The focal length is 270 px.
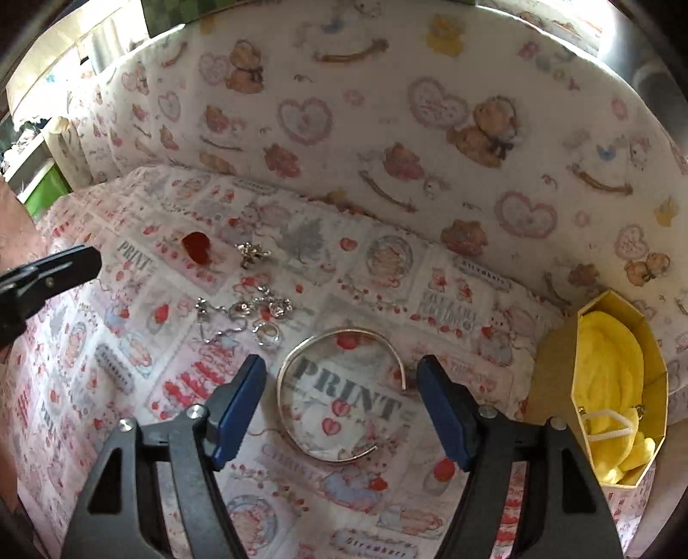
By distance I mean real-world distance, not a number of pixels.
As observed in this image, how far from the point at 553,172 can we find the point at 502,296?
0.08 metres

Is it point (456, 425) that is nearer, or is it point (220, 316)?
point (456, 425)

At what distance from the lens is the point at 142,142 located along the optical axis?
0.633 feet

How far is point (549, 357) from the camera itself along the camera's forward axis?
4.28 inches

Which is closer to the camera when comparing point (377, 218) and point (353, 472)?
point (353, 472)

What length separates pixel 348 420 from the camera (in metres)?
0.11

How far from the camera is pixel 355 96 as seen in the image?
0.330 ft

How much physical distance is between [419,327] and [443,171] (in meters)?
0.08

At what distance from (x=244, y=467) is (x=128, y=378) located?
0.09 m

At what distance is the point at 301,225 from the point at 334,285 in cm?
4.8

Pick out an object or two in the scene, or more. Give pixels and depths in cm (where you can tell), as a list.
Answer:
- box (619, 400)
- bangle (340, 394)
- desk (473, 301): 13.9 cm

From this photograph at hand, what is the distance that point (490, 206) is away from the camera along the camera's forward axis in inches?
4.59

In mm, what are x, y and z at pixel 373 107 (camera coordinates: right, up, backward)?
(15, 86, -102)

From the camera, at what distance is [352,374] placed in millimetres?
120

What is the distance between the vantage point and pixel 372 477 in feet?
0.31

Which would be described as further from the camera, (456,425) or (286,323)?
(286,323)

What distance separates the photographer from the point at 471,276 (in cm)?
14.7

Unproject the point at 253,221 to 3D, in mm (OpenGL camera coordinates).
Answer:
(-59, 46, -165)
